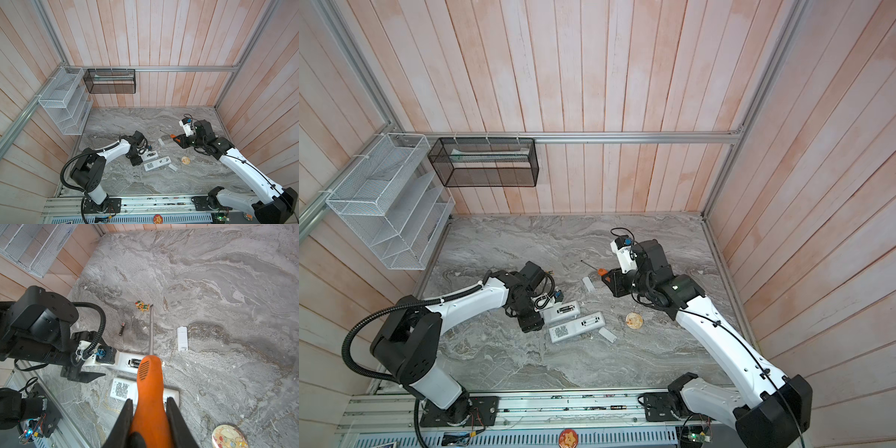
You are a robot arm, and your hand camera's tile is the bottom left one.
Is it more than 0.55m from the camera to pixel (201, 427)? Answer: No.
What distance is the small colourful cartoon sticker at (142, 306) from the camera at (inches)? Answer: 15.8in.
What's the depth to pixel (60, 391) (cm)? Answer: 43.3cm.
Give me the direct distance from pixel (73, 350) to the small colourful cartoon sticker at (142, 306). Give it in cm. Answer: 22.8cm.
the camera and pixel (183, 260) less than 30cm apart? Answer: No.
